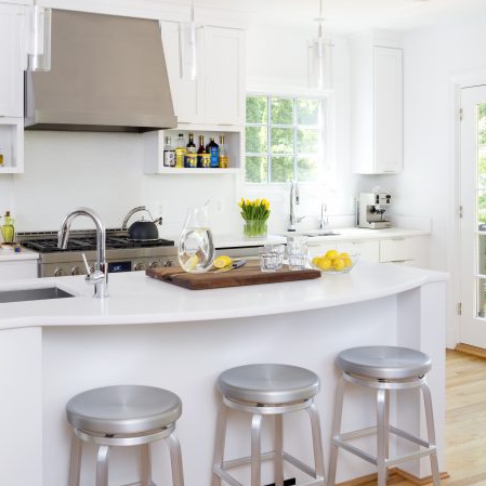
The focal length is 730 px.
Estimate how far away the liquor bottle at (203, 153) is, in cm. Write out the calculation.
Edges: (202, 135), (203, 167)
Actual size ≈ 24.8 cm
Size in the image = √((203 - 202)² + (167 - 135)²) = 32 px
Depth = focal length × actual size / size in the image = 730 × 24.8 / 32 = 565.8 cm
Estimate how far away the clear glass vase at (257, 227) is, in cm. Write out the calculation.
Edges: (243, 229), (267, 229)
Actual size ≈ 18.8 cm
Size in the image = 267 - 243 = 24 px
Depth = focal length × actual size / size in the image = 730 × 18.8 / 24 = 571.8 cm
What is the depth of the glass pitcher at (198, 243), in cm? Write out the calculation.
Edges: (196, 207), (196, 273)
Actual size ≈ 27.0 cm
Size in the image = 273 - 207 = 66 px
Depth = focal length × actual size / size in the image = 730 × 27.0 / 66 = 298.6 cm
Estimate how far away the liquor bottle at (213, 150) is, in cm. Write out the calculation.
Edges: (210, 138), (217, 167)
Actual size ≈ 23.5 cm
Size in the image = √((217 - 210)² + (167 - 138)²) = 30 px
Depth = focal length × actual size / size in the image = 730 × 23.5 / 30 = 571.8 cm
